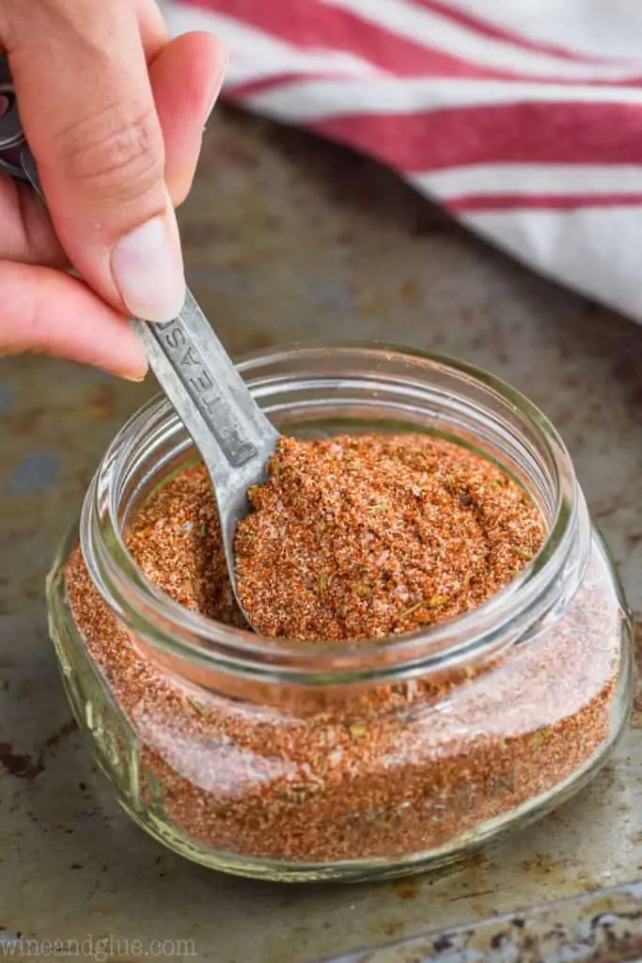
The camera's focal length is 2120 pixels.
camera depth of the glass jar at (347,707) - 31.6 cm
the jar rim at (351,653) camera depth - 31.1 cm
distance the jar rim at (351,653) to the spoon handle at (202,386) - 6.1 cm
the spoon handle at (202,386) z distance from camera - 35.0 cm
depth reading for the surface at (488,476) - 36.4 cm
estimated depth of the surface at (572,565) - 33.5 cm
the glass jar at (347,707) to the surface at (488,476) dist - 6.4 cm
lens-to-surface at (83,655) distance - 34.2 cm
